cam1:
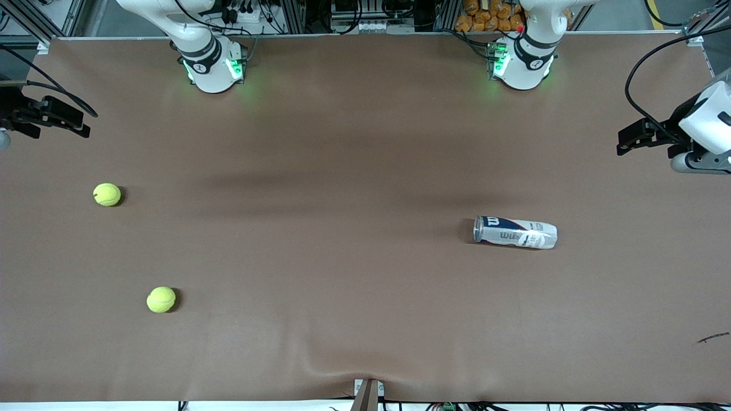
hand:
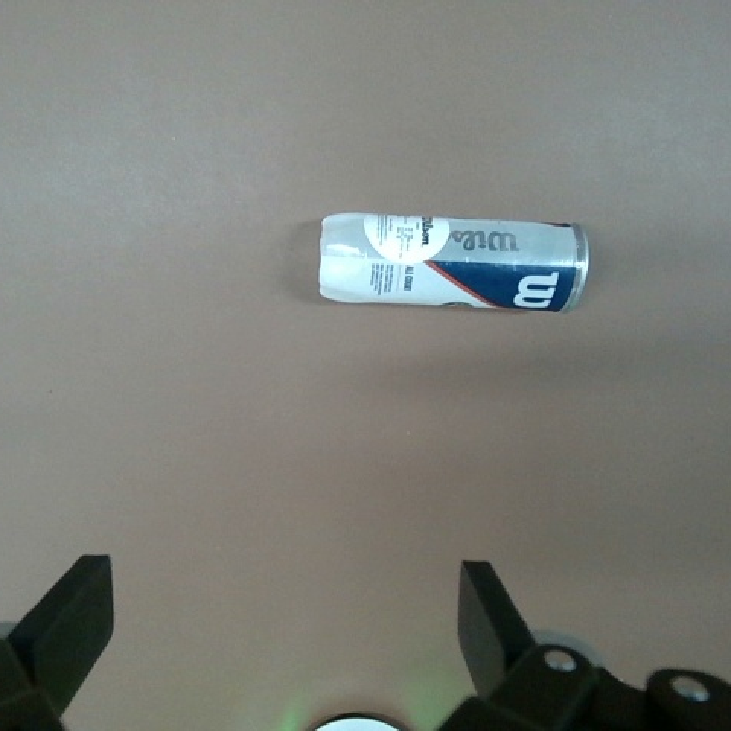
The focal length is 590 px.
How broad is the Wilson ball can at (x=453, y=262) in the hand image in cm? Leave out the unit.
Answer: 7.1
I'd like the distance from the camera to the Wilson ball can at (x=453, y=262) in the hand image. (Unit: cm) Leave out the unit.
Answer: 47.1
